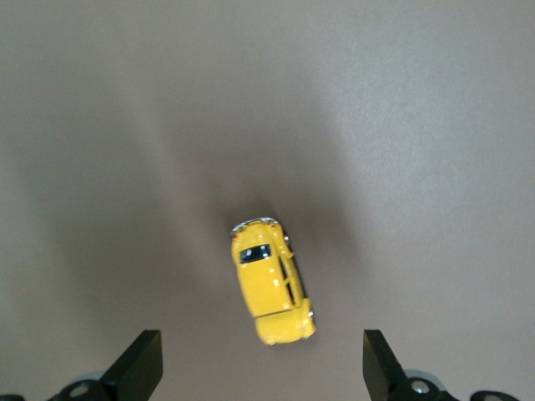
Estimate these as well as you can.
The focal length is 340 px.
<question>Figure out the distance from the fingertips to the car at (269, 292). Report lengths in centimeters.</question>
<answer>The distance separating the car at (269, 292) from the fingertips is 9.7 centimeters.</answer>
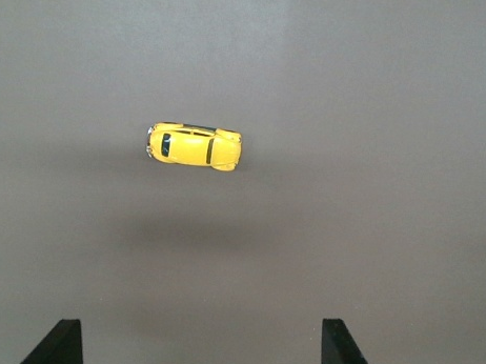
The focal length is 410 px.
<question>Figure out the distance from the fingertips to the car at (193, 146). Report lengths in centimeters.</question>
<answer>The distance separating the car at (193, 146) from the fingertips is 30.7 centimeters.</answer>
